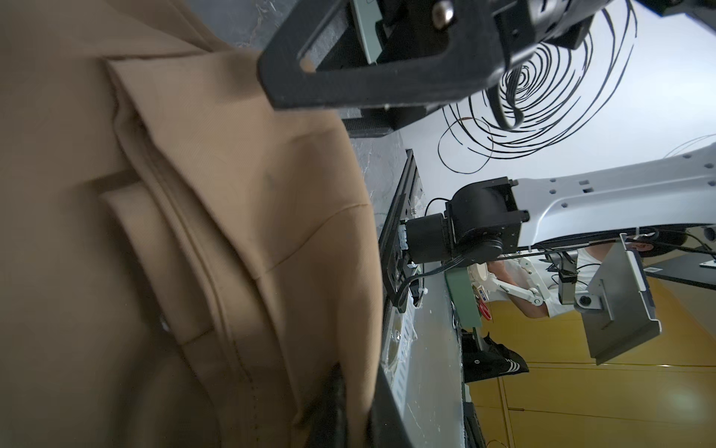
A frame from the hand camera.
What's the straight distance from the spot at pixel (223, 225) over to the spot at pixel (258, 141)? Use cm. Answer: 3
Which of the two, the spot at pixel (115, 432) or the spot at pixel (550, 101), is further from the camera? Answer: spot at pixel (550, 101)
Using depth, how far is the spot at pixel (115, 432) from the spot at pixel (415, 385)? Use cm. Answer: 32
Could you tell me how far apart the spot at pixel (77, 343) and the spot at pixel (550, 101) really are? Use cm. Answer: 67
